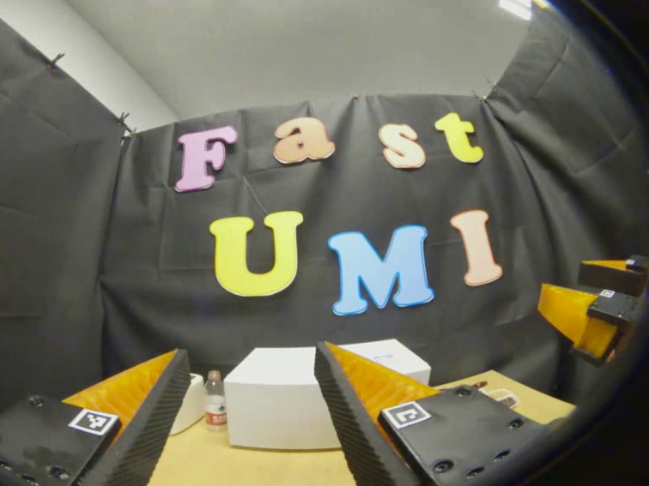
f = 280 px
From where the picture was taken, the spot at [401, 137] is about 112.7 cm away.
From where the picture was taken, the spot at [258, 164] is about 108.0 cm away.
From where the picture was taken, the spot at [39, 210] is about 55.5 cm away.
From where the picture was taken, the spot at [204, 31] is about 146.1 cm away.
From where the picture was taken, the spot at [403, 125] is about 115.0 cm away.
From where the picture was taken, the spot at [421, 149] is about 111.5 cm away.
